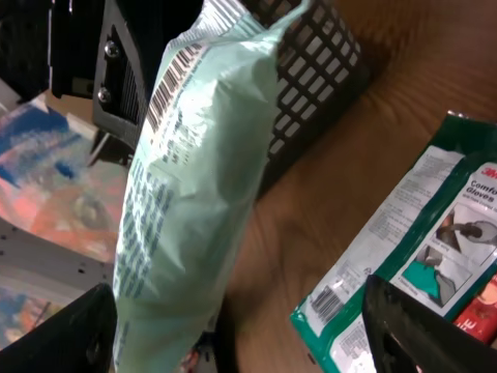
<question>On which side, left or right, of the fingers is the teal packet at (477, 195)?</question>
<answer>right</answer>
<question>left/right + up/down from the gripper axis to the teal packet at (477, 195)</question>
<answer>right by 218 millimeters, down by 60 millimeters</answer>
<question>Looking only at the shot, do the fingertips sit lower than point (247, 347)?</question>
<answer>no</answer>
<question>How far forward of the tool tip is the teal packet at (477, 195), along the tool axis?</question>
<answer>approximately 196 millimeters</answer>
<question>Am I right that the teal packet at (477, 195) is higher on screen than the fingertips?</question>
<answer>yes</answer>
